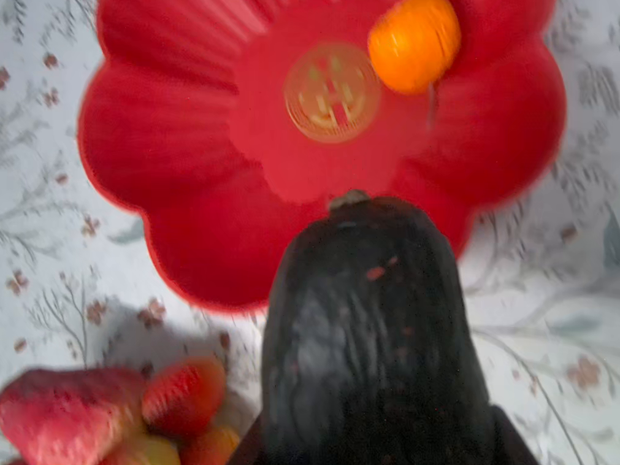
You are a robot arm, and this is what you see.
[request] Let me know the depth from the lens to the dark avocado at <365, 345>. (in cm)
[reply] roughly 7.0 cm
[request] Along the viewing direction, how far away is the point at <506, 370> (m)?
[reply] roughly 0.209 m
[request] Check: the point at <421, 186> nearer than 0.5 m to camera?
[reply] yes
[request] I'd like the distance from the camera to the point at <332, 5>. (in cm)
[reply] roughly 25.9 cm
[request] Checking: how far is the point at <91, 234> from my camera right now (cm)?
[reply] roughly 28.9 cm
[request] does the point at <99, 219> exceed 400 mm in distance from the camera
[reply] no
